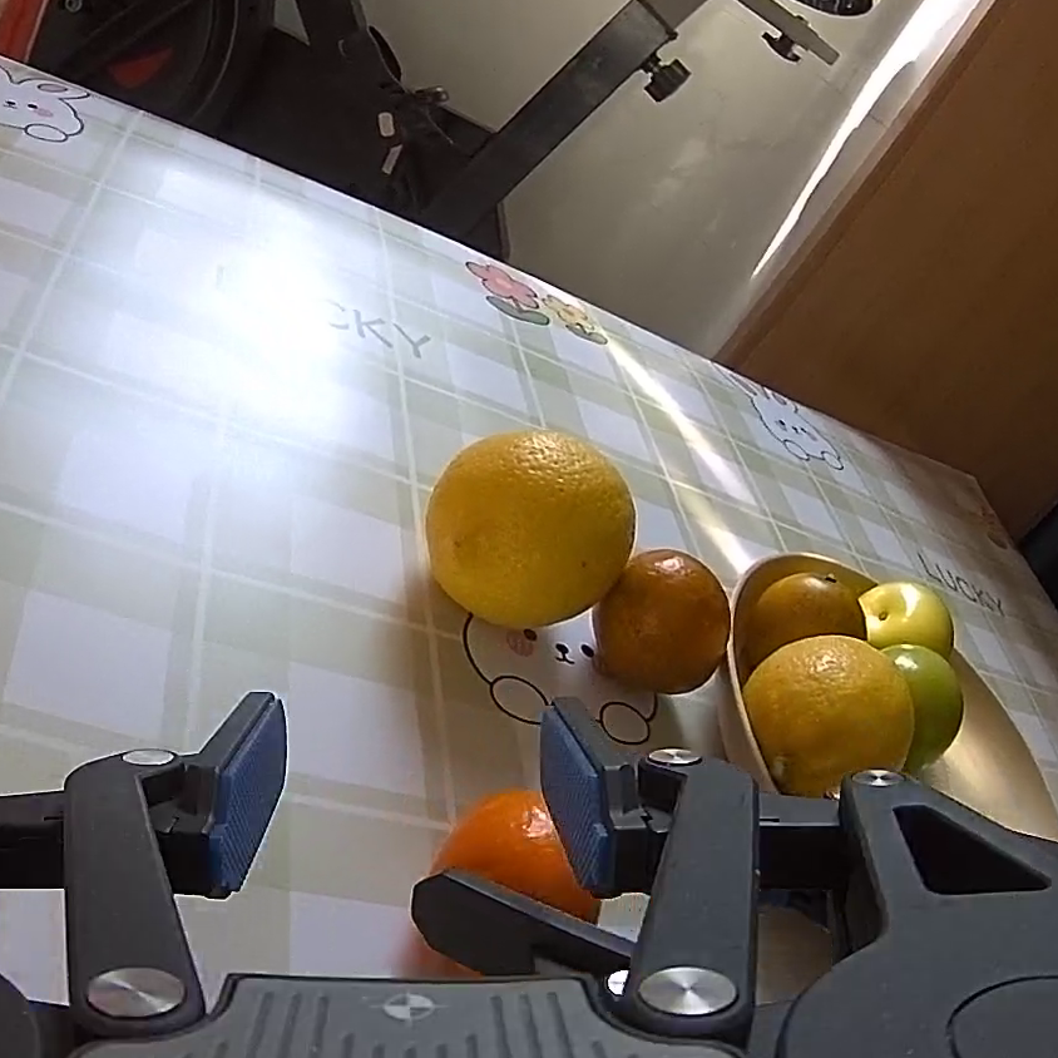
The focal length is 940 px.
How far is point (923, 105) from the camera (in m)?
0.56
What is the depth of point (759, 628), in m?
0.29
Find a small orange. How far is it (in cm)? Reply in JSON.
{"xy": [509, 844], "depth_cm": 17.0}
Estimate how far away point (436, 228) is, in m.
1.06
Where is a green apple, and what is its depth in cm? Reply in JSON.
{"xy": [934, 691], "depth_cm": 27.2}
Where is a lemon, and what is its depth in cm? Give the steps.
Pixel: (530, 515)
Edges: (425, 529), (633, 529)
Size in the image = 633 − 425 = 208 px
Real size ≈ 5.5 cm
Distance from the camera = focal length × real size ÷ size in the image = 940 × 5.5 ÷ 208 = 24.9 cm
